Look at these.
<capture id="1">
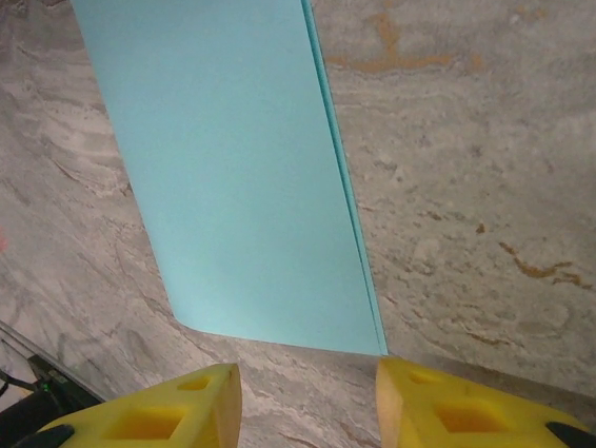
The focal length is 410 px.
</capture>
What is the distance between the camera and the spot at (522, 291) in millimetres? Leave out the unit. 79
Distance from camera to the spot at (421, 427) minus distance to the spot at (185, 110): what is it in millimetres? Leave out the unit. -64
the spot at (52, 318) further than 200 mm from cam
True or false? True.
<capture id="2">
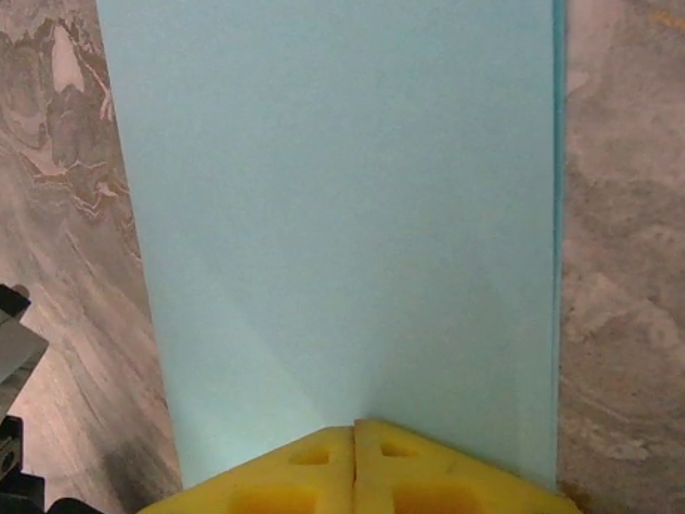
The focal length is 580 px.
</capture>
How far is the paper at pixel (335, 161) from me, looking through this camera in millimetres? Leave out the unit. 88
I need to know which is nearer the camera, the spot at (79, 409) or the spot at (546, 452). spot at (546, 452)
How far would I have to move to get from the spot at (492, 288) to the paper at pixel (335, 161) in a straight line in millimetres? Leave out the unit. 31
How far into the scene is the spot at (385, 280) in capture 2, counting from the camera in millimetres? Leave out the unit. 85
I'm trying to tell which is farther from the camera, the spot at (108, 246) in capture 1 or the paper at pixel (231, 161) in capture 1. spot at (108, 246) in capture 1
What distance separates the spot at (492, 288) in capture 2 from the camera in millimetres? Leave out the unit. 72
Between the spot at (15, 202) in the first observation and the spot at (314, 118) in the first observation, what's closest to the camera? spot at (314, 118) in the first observation
